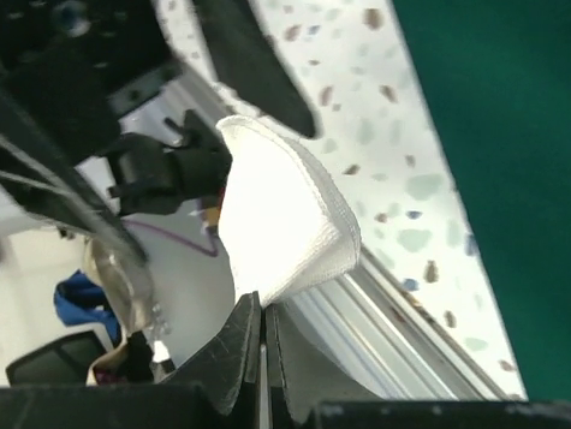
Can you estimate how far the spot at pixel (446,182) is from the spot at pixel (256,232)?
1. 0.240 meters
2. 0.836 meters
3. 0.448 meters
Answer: 1
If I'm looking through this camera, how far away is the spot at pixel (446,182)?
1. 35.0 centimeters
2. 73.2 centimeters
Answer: 1
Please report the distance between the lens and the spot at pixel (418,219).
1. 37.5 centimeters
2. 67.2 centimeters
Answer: 1
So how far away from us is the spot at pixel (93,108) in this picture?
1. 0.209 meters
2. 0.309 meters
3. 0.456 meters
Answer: 1
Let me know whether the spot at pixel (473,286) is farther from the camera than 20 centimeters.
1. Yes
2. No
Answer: 1
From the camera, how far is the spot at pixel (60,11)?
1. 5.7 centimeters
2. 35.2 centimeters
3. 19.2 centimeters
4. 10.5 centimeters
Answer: 3
